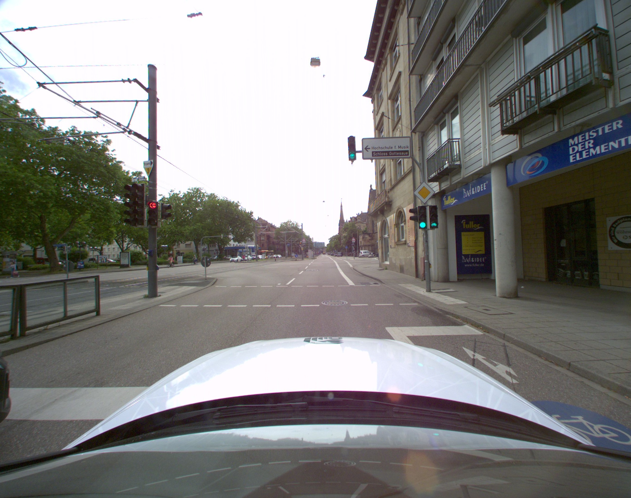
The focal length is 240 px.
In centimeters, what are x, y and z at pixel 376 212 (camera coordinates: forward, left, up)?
(1939, -462, 285)

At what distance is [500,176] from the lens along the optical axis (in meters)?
6.91

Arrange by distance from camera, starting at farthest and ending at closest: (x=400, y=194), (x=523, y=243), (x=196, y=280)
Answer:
(x=400, y=194)
(x=196, y=280)
(x=523, y=243)

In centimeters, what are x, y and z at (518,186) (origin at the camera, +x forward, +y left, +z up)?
(1055, -890, 269)

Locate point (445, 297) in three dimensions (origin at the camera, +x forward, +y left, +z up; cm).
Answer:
(732, -389, -152)

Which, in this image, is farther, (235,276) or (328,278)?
(235,276)

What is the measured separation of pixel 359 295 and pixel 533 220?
8.41 metres

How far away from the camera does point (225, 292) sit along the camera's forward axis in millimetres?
8899

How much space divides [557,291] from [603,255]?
1998 mm

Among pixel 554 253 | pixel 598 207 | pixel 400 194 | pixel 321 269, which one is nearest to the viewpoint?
pixel 598 207

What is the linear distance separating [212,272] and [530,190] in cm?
2088

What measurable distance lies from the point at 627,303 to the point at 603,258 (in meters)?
2.85

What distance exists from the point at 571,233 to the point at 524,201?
8.57 feet

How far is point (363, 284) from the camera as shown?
1098 cm

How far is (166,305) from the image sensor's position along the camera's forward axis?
22.2ft

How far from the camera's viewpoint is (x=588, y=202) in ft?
27.2

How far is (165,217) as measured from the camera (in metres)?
8.21

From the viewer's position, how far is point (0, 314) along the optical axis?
6.04 meters

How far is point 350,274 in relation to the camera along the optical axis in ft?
55.9

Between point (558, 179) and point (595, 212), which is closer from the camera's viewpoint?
point (595, 212)

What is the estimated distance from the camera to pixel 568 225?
10.6 m

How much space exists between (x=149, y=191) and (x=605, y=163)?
48.5 ft

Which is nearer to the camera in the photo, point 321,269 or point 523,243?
point 523,243
